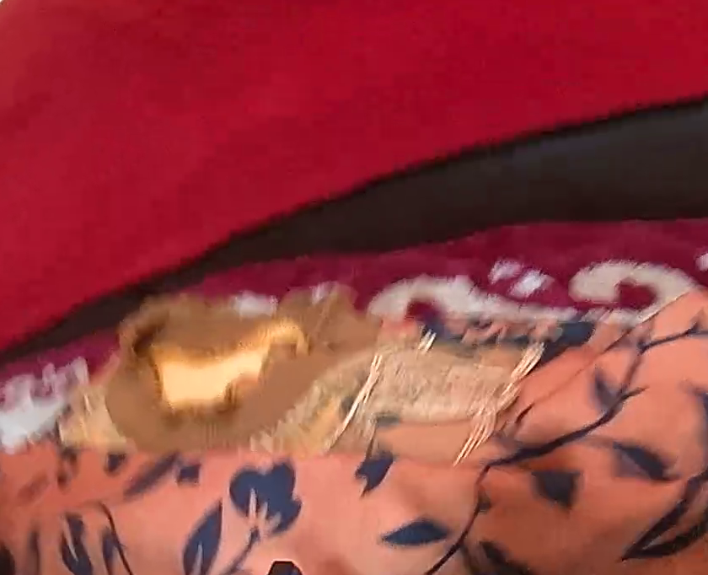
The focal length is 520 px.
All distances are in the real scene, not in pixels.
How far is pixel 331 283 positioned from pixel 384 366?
128 millimetres

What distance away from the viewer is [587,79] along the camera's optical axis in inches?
11.27

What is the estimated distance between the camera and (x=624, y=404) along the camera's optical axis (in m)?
0.127

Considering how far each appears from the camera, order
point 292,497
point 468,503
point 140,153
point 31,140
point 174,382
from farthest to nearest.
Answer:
point 31,140
point 140,153
point 174,382
point 292,497
point 468,503

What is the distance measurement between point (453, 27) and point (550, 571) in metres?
0.330

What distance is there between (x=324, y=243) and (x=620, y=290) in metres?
0.206

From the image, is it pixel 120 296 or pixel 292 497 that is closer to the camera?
pixel 292 497

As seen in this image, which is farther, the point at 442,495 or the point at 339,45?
the point at 339,45

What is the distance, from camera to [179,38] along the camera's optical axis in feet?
1.361

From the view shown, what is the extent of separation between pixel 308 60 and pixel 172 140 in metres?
0.138

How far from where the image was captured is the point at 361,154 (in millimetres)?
349

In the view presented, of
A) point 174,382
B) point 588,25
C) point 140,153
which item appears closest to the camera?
point 174,382

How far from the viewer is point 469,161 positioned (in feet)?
1.051

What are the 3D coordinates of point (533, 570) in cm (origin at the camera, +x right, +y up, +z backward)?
(4.2, -6.4, -10.2)

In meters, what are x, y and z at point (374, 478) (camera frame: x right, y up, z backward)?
(0.006, -0.053, -0.138)

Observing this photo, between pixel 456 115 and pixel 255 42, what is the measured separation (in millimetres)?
179

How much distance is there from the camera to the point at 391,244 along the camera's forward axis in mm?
346

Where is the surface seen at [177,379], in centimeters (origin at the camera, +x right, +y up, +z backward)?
(-9.0, -4.3, -25.1)

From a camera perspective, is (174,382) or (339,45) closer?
(174,382)

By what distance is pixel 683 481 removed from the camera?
4.00 inches

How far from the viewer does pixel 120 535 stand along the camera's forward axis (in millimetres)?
155

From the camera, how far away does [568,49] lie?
0.289 metres

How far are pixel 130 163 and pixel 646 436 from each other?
0.461 metres
